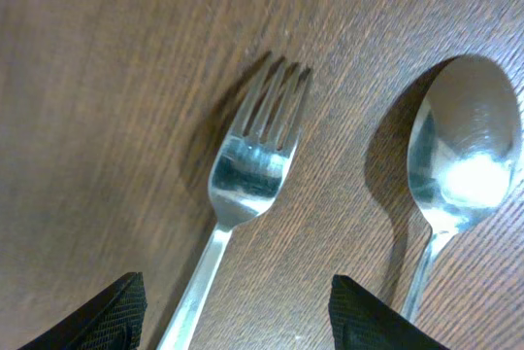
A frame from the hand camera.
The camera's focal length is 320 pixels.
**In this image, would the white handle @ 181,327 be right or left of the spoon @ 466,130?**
Left

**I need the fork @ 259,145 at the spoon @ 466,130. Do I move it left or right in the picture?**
Right

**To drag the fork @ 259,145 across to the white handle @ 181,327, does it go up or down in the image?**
Down

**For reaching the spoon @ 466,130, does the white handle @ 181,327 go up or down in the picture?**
Up

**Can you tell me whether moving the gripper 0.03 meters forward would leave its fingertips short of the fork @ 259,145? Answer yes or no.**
Yes

